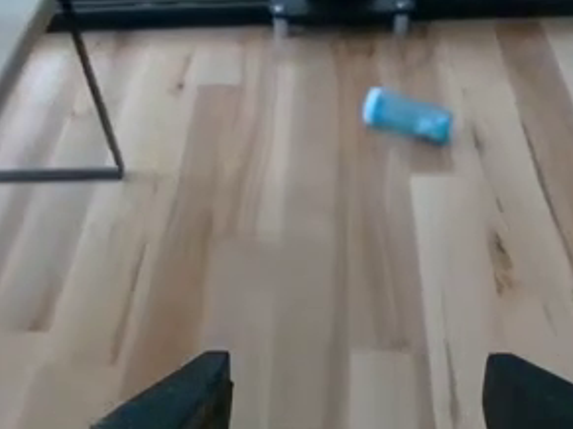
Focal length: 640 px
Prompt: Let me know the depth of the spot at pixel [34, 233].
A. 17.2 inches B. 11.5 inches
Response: A

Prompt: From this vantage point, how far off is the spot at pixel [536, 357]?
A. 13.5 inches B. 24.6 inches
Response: A

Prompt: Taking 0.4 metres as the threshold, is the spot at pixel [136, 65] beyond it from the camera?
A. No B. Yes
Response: B

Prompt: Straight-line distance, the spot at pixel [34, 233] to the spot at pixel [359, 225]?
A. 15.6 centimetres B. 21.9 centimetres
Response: B

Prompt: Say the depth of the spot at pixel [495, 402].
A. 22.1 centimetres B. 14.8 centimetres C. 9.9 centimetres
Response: C

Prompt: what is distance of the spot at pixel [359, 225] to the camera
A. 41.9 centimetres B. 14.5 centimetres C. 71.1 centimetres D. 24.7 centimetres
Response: A

